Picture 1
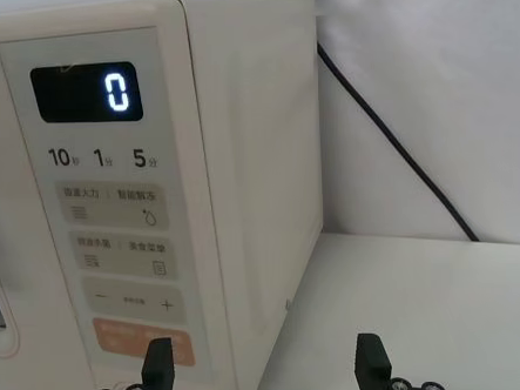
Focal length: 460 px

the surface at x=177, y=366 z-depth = 24 centimetres.
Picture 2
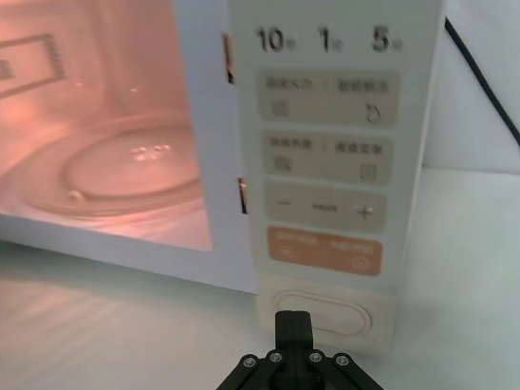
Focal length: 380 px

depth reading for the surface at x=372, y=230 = 17 centimetres.
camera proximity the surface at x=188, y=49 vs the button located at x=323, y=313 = The surface at x=188, y=49.
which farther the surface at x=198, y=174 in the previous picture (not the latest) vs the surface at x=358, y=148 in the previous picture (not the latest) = The surface at x=358, y=148 in the previous picture (not the latest).
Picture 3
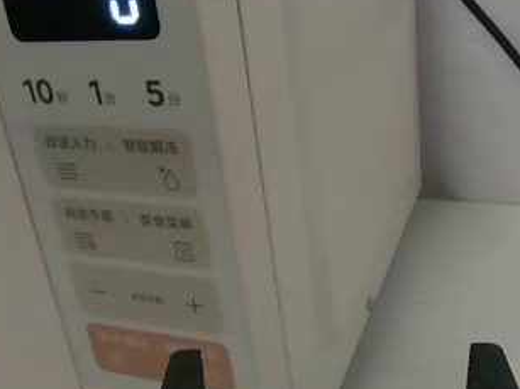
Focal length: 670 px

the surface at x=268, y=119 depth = 22 centimetres.
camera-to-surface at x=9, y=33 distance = 21 centimetres.
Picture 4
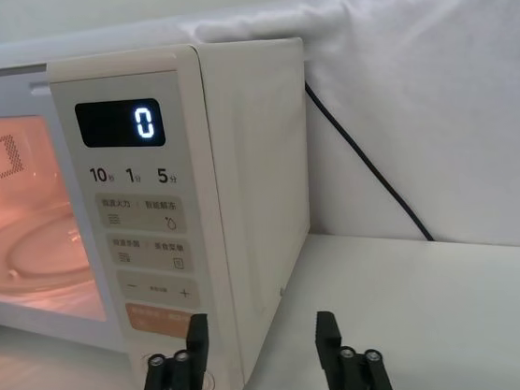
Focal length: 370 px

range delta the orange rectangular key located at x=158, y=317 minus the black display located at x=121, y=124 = 5 centimetres.
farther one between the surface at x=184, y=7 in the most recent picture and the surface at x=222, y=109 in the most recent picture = The surface at x=184, y=7 in the most recent picture.
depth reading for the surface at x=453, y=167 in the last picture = 43 centimetres.
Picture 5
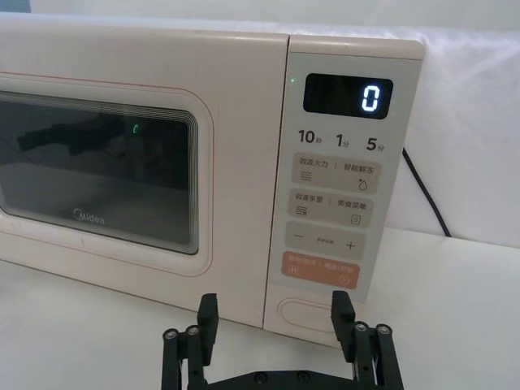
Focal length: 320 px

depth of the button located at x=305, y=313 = 27 centimetres.
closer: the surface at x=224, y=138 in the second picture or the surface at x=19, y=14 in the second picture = The surface at x=224, y=138 in the second picture.
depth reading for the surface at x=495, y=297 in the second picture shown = 27 centimetres.
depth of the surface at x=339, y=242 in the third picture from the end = 30 centimetres.
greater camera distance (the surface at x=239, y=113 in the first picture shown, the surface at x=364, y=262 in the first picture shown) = The surface at x=364, y=262 in the first picture shown.
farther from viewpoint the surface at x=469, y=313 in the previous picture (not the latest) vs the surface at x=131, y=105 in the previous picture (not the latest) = The surface at x=469, y=313 in the previous picture (not the latest).
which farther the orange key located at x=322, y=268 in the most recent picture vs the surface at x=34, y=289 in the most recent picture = The surface at x=34, y=289 in the most recent picture.
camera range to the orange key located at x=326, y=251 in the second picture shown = 19 centimetres.
